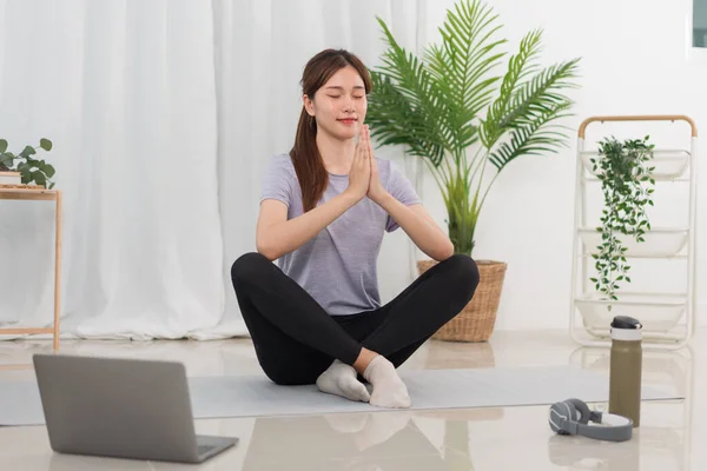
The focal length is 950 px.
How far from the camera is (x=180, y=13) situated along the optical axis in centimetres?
365

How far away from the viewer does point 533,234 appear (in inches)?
161

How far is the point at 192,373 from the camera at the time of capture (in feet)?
9.15

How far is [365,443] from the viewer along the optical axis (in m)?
1.86

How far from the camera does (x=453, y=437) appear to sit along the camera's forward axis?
193 cm

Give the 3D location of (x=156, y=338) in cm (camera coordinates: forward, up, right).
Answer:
(363, -39, -75)

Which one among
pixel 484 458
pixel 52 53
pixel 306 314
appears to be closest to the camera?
pixel 484 458

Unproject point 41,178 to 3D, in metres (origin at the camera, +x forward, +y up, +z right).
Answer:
(3.27, 0.20, -1.07)

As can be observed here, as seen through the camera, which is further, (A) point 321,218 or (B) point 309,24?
(B) point 309,24

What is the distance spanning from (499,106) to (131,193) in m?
1.49

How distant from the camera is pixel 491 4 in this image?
4.03 metres

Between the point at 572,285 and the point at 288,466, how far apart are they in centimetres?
218

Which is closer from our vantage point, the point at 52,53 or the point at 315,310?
the point at 315,310

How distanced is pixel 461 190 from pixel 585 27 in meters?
1.01

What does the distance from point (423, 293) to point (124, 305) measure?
5.60 feet

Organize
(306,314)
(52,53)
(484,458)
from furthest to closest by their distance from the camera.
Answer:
(52,53) → (306,314) → (484,458)

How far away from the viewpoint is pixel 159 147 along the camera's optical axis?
3.66 meters

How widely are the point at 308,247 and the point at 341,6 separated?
5.38 feet

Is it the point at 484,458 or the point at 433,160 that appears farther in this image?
the point at 433,160

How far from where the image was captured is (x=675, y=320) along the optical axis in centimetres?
356

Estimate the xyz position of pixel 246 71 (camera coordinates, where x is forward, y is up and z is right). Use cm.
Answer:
(375, 65, -42)

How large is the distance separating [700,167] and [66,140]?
271 cm

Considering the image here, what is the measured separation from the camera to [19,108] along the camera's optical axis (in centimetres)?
356
